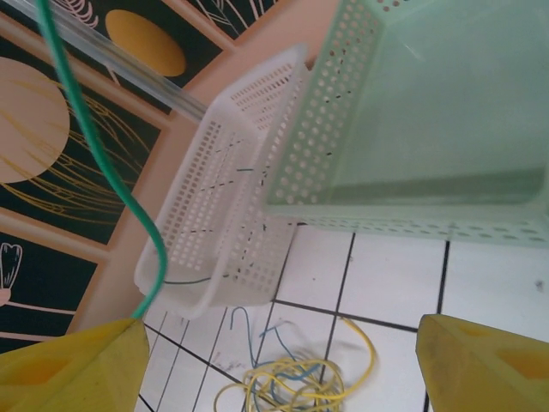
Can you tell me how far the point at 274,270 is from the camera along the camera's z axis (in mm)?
399

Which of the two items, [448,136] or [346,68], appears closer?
[448,136]

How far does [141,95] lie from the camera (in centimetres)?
82.0

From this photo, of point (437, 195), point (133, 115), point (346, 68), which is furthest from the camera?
point (133, 115)

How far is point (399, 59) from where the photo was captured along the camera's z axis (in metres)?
0.414

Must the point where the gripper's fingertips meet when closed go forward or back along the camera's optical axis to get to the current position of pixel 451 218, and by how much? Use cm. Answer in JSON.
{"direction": "forward", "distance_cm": 10.2}

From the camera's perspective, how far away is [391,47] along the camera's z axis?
1.428 ft

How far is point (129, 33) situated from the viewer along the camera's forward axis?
0.715 m

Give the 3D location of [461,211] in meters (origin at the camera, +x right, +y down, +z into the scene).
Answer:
(0.106, 0.001, 0.191)

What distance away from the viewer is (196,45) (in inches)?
26.94

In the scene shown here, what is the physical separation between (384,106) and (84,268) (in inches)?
26.45

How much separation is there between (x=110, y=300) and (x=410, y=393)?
68.1 centimetres

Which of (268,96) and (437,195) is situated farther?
(268,96)

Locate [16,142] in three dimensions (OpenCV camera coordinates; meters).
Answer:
(-0.513, -0.133, 0.668)

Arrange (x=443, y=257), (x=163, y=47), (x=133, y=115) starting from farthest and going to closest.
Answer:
(x=133, y=115)
(x=163, y=47)
(x=443, y=257)

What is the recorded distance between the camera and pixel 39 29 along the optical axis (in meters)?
0.704

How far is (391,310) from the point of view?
0.287 m

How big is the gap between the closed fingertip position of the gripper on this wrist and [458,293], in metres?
0.210

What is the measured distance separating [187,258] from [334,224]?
295 millimetres

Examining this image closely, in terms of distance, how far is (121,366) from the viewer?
8.1cm

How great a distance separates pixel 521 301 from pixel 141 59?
84.1 cm

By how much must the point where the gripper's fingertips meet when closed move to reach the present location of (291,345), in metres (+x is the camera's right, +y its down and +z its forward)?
(0.016, 0.109, 0.263)

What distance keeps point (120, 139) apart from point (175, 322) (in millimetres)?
452

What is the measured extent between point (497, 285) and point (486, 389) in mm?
205

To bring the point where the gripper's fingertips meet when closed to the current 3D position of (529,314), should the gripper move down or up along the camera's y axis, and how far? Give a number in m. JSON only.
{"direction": "down", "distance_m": 0.032}

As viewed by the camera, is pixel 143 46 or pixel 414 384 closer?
pixel 414 384

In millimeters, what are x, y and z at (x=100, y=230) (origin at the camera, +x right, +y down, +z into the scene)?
(-383, 46, 745)
